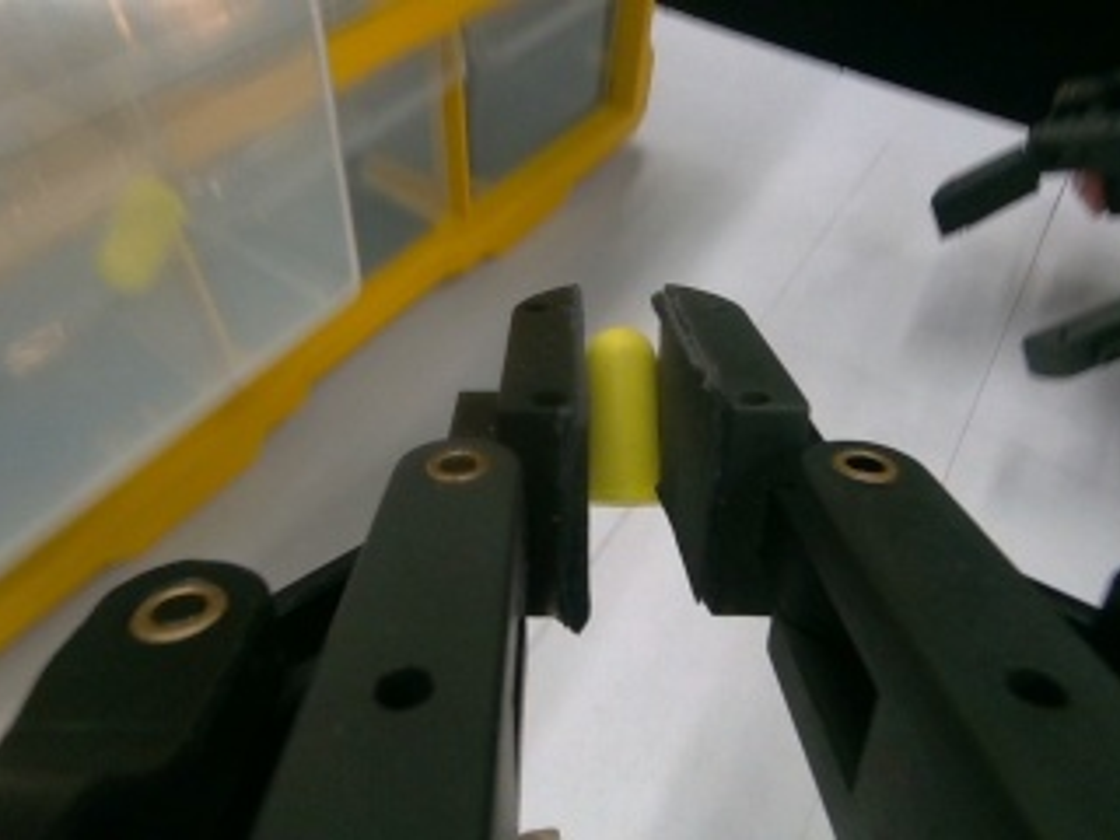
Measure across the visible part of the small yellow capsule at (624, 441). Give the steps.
True size ≈ 2.3 cm
Edge pixels: (624, 327), (624, 505)
Size in pixels = 505 − 327 = 178 px
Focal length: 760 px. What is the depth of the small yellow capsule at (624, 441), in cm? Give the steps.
Depth = focal length × true size / size in pixels = 760 × 2.3 / 178 = 9.8 cm
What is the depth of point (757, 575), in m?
0.09
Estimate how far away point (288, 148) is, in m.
0.21
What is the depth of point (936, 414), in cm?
30.9
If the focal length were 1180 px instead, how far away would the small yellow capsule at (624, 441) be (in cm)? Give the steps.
Depth = focal length × true size / size in pixels = 1180 × 2.3 / 178 = 15.2 cm
